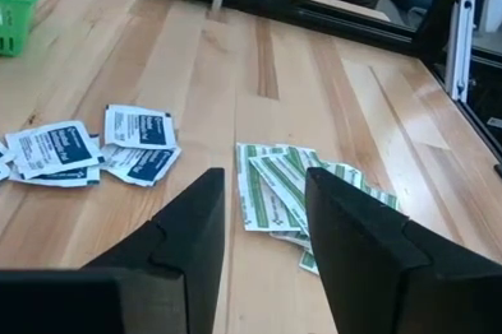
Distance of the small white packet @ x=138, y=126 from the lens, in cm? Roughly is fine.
about 31 cm
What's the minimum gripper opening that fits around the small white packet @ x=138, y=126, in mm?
about 49 mm
